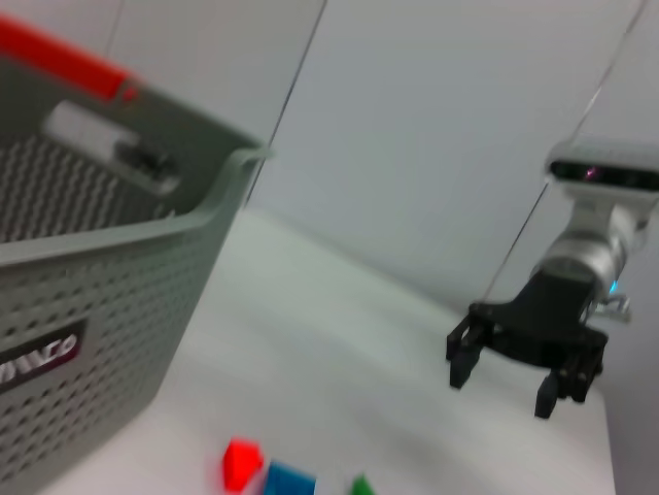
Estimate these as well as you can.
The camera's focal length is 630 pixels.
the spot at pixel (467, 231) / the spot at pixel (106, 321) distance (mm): 693
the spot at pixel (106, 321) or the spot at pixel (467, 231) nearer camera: spot at pixel (106, 321)
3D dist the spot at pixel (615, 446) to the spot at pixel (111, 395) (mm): 787
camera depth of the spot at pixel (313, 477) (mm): 405
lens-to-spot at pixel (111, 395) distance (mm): 333
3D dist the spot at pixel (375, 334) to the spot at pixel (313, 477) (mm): 312
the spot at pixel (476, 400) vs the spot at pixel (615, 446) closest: spot at pixel (476, 400)
